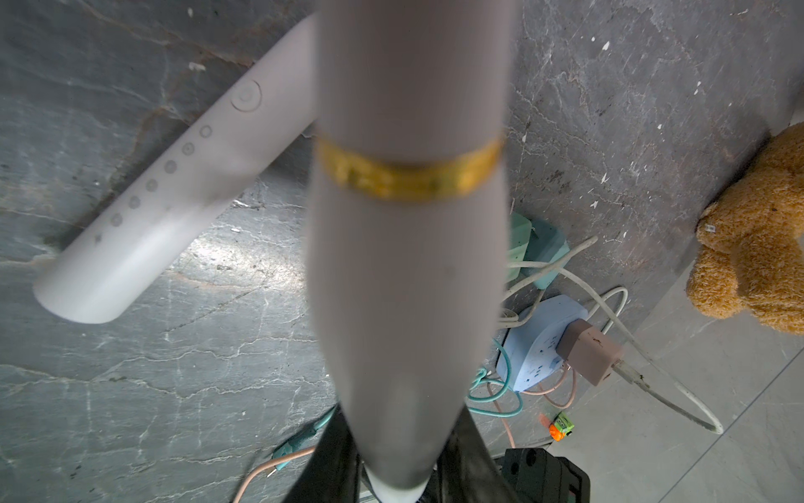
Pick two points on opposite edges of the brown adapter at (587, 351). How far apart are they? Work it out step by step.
Physical size ≈ 4.3 cm
Edges: (575, 369), (601, 332)
Apparent size = √((601 - 575)² + (369 - 332)²) = 45 px
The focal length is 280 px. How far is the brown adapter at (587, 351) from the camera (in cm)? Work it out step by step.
Depth = focal length · physical size / apparent size = 280 · 4.3 / 45 = 26.8 cm
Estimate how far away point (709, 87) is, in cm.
28.1
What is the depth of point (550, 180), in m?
0.220
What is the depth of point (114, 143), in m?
0.095
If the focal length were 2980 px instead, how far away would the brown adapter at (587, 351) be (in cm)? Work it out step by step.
Depth = focal length · physical size / apparent size = 2980 · 4.3 / 45 = 284.8 cm
